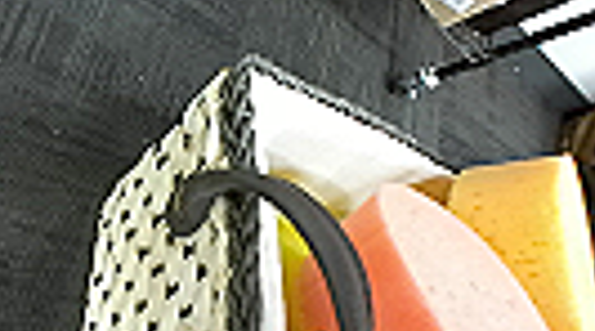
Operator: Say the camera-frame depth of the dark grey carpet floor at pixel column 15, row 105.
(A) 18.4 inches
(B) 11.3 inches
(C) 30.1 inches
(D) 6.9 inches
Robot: (A) 18.4 inches
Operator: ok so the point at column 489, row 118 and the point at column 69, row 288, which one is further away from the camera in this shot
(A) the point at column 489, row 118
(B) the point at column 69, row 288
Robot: (A) the point at column 489, row 118
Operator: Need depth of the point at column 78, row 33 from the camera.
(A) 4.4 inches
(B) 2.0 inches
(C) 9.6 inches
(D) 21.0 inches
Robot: (D) 21.0 inches
